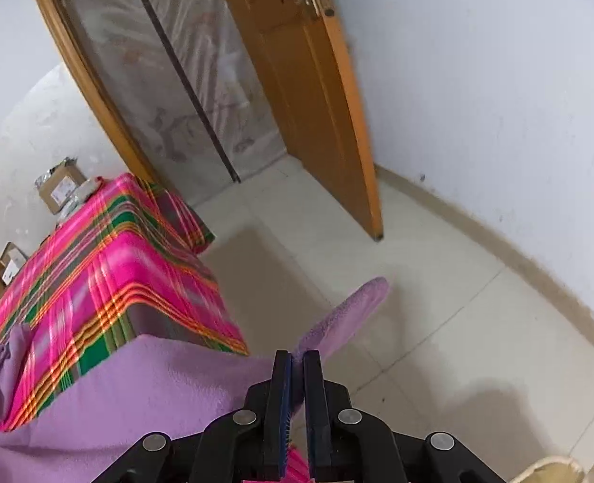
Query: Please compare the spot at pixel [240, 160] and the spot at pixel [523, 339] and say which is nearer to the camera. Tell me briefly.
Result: That's the spot at pixel [523, 339].
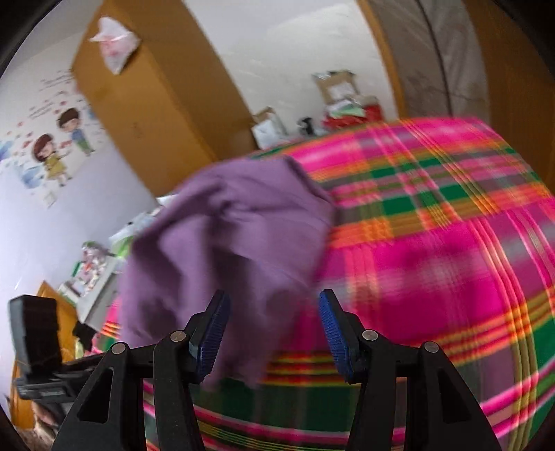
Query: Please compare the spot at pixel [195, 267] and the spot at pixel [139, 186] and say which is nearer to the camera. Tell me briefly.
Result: That's the spot at pixel [195, 267].
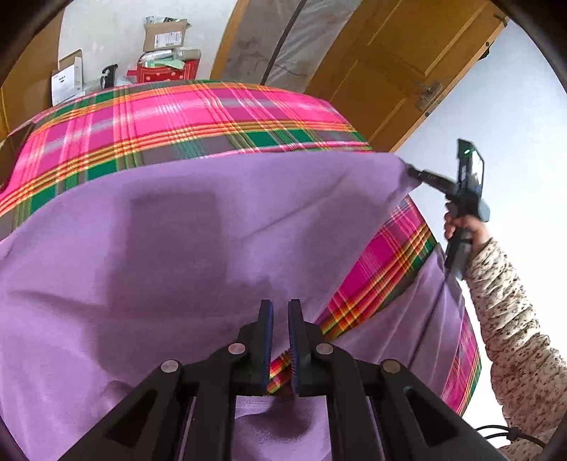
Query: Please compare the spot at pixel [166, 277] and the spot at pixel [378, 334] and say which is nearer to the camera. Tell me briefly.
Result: That's the spot at pixel [166, 277].
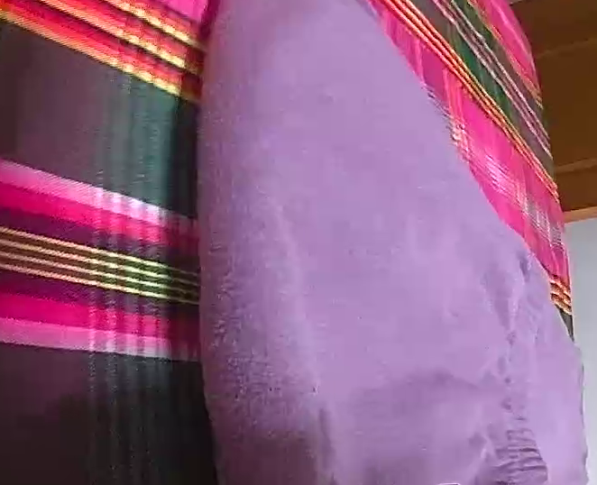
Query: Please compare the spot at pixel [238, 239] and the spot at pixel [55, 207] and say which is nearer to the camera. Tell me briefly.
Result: That's the spot at pixel [55, 207].
